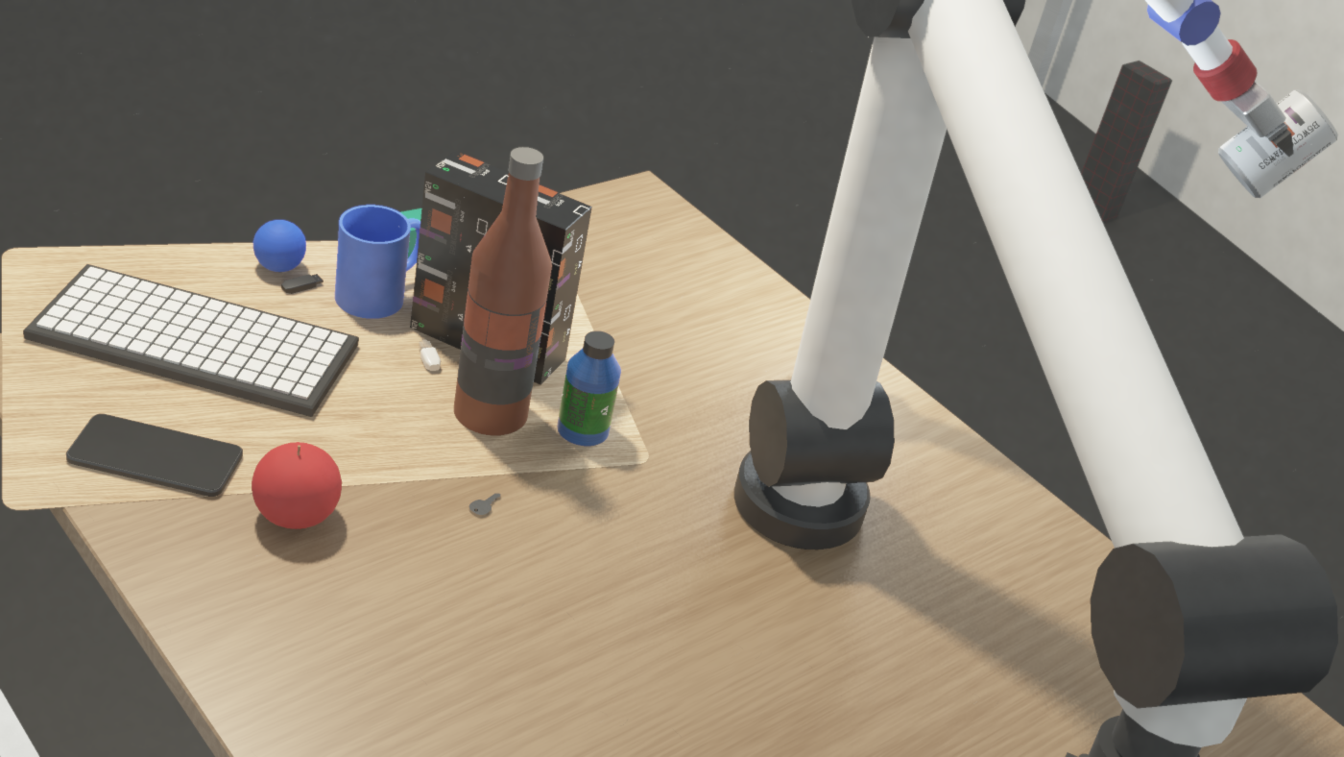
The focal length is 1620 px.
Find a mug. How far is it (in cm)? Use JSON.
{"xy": [373, 260], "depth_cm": 169.9}
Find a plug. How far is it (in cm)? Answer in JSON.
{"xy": [301, 283], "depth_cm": 175.7}
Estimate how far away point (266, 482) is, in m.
1.43
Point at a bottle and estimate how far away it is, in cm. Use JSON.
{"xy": [505, 309], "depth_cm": 153.3}
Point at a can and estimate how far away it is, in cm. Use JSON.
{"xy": [1267, 158], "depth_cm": 181.7}
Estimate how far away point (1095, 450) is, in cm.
106.3
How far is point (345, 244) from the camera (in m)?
1.70
